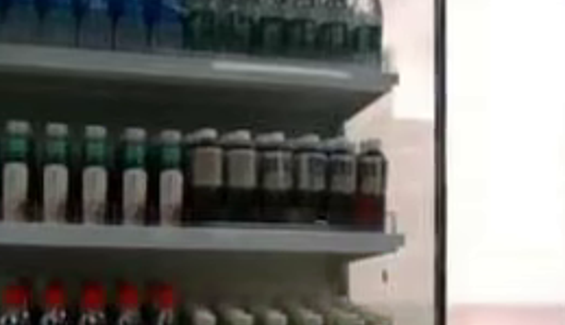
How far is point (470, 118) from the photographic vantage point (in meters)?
2.19

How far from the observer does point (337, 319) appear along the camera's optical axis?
143.0 centimetres

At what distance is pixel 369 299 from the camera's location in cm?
179.7

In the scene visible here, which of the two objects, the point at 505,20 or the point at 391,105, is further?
the point at 505,20

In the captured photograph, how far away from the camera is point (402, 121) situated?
199.9 centimetres

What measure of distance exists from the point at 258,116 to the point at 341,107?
19.5 centimetres

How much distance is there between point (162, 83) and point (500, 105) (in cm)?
115.9

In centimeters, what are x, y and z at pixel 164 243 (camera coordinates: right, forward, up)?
(-22.2, 133.1, -15.1)

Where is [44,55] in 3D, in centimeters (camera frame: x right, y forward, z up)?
(-45.2, 135.6, 20.2)

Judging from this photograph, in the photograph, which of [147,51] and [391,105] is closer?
[147,51]

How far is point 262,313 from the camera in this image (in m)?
1.43

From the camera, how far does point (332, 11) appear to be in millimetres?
1544

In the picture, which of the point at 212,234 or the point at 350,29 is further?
the point at 350,29

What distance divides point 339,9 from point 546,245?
110.7 cm

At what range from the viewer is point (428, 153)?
1985 millimetres

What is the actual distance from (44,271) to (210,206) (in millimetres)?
438

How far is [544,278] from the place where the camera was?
221.2 centimetres

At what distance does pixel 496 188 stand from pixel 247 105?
2.919 ft

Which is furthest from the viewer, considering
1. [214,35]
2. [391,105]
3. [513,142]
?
[513,142]

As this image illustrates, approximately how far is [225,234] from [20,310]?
1.325 ft

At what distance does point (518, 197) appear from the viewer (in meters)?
2.21

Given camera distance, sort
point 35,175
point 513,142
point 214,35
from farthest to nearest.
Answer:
point 513,142 → point 214,35 → point 35,175

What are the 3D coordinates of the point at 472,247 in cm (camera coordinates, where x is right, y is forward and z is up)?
(54.4, 214.1, -25.0)
